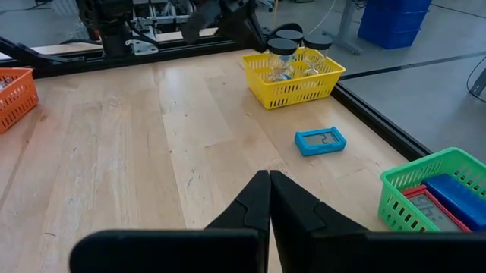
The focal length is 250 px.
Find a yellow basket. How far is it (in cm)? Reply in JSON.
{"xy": [301, 89], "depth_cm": 41.2}
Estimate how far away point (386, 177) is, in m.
0.24
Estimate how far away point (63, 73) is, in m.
0.50
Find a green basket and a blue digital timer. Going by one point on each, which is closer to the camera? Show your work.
Green basket: at (451, 161), depth ≈ 27.0 cm
Blue digital timer: at (320, 141), depth ≈ 34.5 cm
Comparison: 27.0 < 34.5
Closer: green basket
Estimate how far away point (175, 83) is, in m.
0.48
